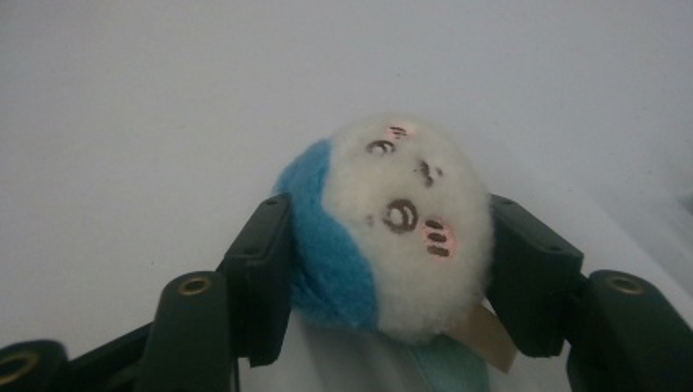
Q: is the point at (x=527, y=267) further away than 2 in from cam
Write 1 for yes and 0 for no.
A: 1
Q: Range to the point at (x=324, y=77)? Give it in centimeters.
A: 16.0 cm
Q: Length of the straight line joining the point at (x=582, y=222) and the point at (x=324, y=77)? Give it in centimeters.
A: 11.7 cm
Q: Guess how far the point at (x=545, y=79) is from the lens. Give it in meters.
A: 0.157 m
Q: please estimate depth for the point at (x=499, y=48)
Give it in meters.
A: 0.168 m
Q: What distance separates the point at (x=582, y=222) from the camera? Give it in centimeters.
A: 12.0 cm
